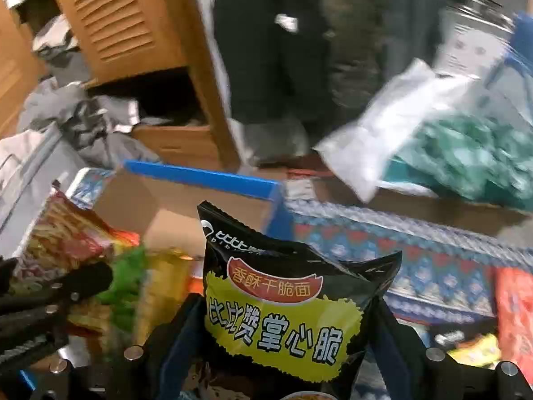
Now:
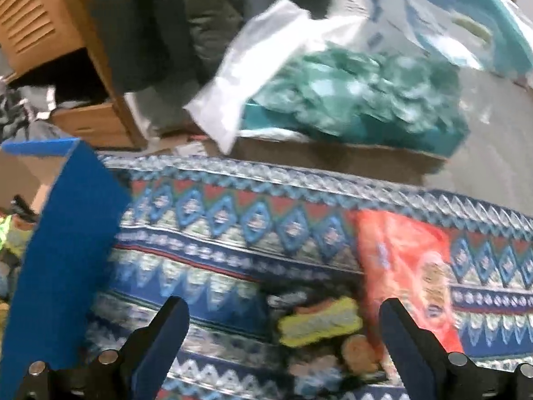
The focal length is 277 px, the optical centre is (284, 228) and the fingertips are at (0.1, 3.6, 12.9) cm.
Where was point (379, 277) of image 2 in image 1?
[509, 319]
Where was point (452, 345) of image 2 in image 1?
out of view
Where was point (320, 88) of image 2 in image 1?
[462, 157]
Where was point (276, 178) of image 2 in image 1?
[437, 237]
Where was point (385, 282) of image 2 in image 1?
[514, 323]
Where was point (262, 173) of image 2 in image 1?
[426, 232]
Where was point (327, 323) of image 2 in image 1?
[479, 355]
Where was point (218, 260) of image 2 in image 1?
[394, 306]
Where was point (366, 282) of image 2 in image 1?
[499, 323]
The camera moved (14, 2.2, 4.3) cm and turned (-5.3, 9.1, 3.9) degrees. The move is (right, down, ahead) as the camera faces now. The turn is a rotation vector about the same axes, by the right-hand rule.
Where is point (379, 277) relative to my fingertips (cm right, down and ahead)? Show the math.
Same point in image 1: (509, 319)
Lens distortion: too large to triangulate
Depth ≈ 22.3 cm
Right of the camera ≈ 8.0 cm
Down from the camera ≈ 4.2 cm
From the fingertips = (right, down, depth) − fingertips = (8.0, 4.2, 22.3) − (0.1, 3.6, 12.9) = (7.9, 0.6, 9.4) cm
If I closed now, would that point be between the fingertips? no
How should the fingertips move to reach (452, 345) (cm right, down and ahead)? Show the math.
Same point in image 1: out of view, so can't triangulate
Depth ≈ 20.5 cm
Right of the camera ≈ 15.5 cm
Down from the camera ≈ 10.8 cm
From the fingertips = (right, down, depth) − fingertips = (15.5, 10.8, 20.5) − (0.1, 3.6, 12.9) = (15.4, 7.2, 7.6) cm
If I closed now, would that point be between the fingertips? no
